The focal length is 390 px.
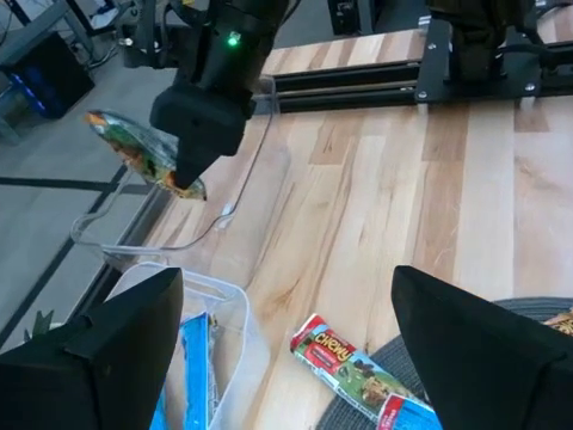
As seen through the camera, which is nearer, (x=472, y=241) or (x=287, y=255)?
(x=472, y=241)

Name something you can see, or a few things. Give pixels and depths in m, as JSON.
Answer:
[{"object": "red-and-green bar", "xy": [358, 373], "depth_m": 0.298}, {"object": "green-and-tan bar", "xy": [142, 148], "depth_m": 0.311}]

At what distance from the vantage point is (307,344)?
12.79 inches

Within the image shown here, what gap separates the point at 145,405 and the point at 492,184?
0.391 meters

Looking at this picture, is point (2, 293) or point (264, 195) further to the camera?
point (2, 293)

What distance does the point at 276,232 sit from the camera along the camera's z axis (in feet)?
1.415

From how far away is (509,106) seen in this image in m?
0.446

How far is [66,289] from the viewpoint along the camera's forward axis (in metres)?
1.638

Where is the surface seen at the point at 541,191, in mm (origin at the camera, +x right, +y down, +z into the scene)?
(231, -21, 369)

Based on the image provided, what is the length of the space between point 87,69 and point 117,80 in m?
0.519

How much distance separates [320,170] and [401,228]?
0.130 meters

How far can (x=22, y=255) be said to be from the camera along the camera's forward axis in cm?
188.8

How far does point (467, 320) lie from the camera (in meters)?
0.077

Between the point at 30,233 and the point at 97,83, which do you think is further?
the point at 97,83

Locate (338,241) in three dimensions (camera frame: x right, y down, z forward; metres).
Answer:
(0.052, 0.027, 0.399)

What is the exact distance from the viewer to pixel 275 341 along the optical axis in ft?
1.153

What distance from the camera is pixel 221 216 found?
0.469m

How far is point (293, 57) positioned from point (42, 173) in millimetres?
2326
